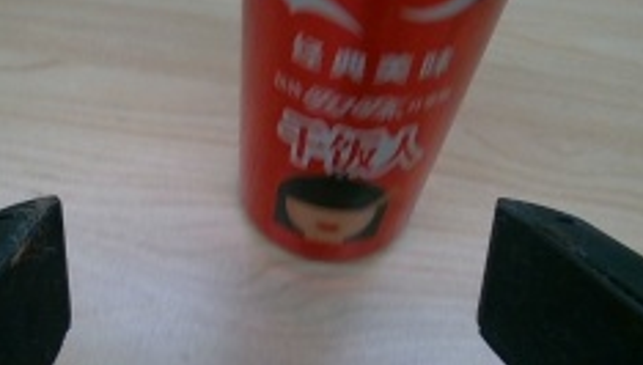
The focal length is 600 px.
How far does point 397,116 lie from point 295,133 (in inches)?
0.94

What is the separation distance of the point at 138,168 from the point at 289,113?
8.1 cm

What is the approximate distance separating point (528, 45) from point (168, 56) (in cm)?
14.5

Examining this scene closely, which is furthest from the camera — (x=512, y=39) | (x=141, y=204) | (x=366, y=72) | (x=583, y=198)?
(x=512, y=39)

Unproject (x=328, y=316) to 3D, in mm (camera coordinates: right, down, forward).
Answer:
(1, 40, 176)

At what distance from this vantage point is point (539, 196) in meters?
0.214

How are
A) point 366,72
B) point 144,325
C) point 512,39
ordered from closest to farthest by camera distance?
point 366,72
point 144,325
point 512,39

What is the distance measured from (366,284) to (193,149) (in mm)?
76

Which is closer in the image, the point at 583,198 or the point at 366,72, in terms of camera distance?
the point at 366,72

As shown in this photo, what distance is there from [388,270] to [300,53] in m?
0.085

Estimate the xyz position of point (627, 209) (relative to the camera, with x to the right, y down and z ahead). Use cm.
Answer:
(9.9, 1.0, 21.5)

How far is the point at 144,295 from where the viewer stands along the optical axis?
0.172 m

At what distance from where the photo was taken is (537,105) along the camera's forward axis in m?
0.240

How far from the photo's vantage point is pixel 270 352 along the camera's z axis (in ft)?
0.548

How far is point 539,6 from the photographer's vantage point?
277 millimetres

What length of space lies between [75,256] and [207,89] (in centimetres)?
8.4

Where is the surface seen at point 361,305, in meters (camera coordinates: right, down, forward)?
(0.011, 0.037, 0.180)

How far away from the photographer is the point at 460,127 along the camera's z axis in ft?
0.751

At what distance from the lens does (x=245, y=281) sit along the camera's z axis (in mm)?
179

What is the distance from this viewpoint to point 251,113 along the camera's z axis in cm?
15.4

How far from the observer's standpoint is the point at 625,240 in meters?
0.208

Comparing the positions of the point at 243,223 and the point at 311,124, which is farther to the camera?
the point at 243,223

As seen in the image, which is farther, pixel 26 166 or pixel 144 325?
pixel 26 166
